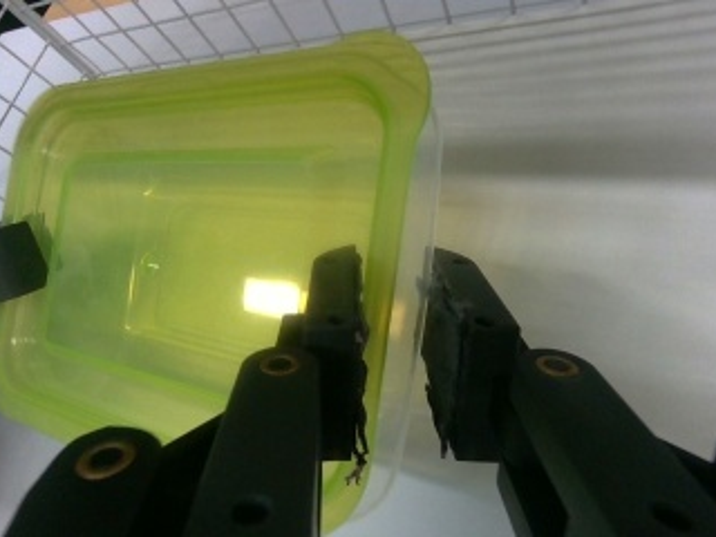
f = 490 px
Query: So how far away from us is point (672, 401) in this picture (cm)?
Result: That's 12.1 cm.
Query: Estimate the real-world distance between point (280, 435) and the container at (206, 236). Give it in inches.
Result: That's roughly 4.5 in.
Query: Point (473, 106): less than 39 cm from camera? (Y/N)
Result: Y
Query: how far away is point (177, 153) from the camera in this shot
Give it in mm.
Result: It's 163 mm away.
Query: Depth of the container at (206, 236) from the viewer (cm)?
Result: Maybe 16.0 cm.
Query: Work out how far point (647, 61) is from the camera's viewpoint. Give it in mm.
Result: I'd estimate 162 mm.
